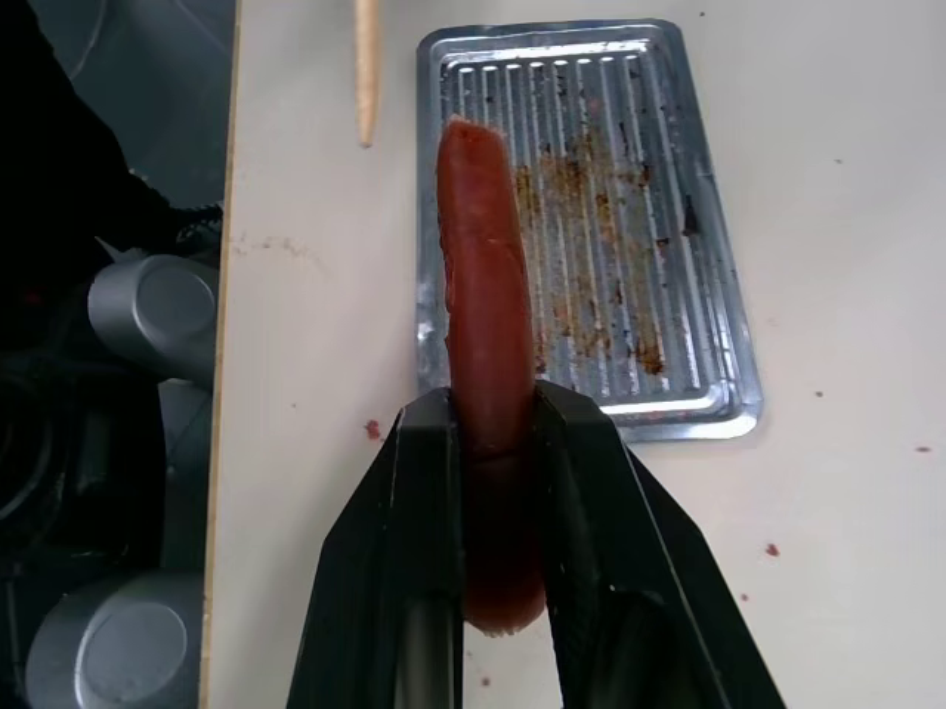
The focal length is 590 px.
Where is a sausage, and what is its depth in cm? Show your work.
Location: (481, 242)
Opposite edges: (475, 124), (508, 631)
Size in the image = √((508 − 475)² + (631 − 124)²) = 508 px
True size ≈ 8.3 cm
Depth = focal length × true size ÷ size in the image = 590 × 8.3 ÷ 508 = 9.6 cm
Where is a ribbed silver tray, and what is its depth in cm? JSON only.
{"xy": [639, 316], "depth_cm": 25.1}
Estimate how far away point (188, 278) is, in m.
0.45
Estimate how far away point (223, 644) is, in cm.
22.6
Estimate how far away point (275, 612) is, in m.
0.23
